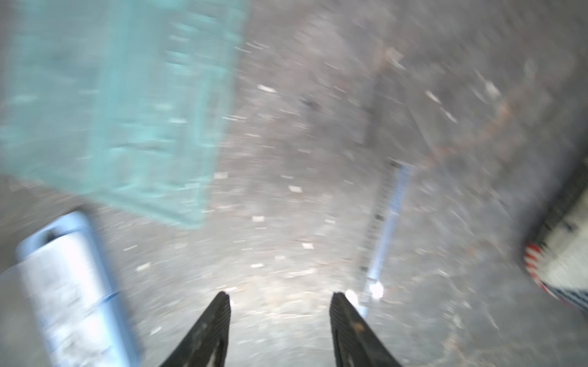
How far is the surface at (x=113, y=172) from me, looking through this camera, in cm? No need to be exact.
approx. 27 centimeters

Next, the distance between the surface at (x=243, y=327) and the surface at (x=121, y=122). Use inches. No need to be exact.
approx. 11 inches

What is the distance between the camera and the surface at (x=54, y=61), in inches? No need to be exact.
approx. 11 inches

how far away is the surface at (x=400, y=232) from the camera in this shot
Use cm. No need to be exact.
approx. 20 centimeters

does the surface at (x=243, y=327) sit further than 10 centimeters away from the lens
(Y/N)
Y

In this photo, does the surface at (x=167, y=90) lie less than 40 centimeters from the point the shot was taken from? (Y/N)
Y

